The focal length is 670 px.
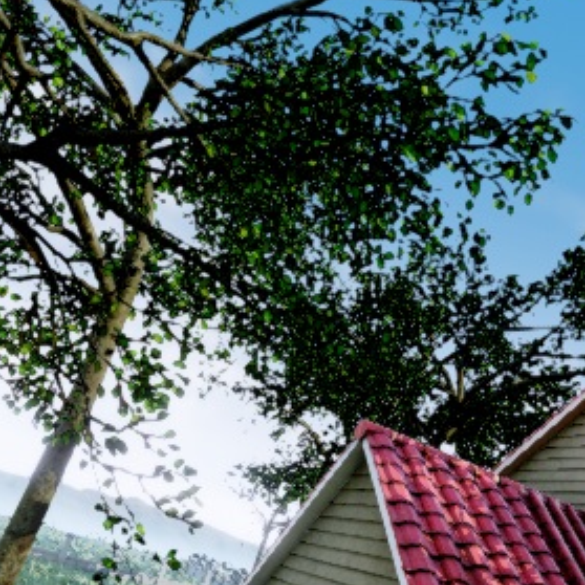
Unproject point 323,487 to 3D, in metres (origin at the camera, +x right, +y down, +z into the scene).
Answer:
(0.54, 3.31, 10.90)

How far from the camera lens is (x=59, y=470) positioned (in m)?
24.9

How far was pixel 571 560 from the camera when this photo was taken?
9.75m

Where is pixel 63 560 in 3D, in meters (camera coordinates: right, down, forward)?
(-14.62, 17.51, 42.90)

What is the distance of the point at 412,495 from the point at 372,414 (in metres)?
20.9

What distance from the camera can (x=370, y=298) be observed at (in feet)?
127

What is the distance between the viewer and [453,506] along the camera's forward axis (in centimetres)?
947

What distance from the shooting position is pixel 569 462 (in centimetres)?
1305

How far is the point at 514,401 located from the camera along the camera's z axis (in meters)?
37.4

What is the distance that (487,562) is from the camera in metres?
8.53

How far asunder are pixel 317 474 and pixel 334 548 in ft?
102

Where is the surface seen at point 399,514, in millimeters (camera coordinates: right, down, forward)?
(1458, 3025, 8603)

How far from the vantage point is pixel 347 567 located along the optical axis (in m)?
9.62

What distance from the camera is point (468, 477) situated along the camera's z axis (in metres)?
10.5

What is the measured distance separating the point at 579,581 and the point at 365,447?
3.98 metres

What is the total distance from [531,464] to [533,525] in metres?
4.17
